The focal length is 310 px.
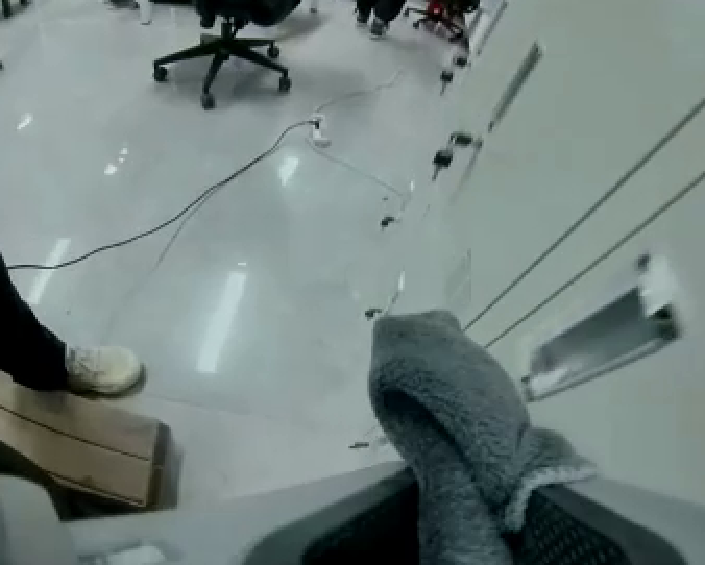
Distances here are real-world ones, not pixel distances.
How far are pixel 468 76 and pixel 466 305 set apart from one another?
45.8 cm

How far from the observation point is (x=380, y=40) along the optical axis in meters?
2.132

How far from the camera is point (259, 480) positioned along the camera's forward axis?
2.191ft

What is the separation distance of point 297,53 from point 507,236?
2.065m

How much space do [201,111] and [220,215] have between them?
624 millimetres

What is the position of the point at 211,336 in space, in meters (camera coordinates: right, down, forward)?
(-0.373, 0.135, 0.846)

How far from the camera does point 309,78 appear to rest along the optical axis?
1600mm

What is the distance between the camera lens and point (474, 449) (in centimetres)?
7.7

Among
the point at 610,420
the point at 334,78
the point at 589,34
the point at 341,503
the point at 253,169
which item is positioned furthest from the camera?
the point at 334,78

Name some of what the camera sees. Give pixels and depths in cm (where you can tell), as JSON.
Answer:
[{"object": "wooden board", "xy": [34, 426]}, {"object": "cloth", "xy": [455, 480], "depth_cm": 7.9}]

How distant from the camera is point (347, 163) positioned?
1279 mm

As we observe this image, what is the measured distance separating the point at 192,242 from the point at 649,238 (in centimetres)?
109.2

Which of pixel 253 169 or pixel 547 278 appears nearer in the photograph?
pixel 547 278

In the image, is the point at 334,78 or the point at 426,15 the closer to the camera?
the point at 334,78

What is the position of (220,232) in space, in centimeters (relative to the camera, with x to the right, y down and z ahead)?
(-41.6, -15.5, 102.1)

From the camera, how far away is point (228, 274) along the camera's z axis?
37.33 inches

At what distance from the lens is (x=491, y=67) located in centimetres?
37.2

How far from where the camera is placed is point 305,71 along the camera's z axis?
1.626m
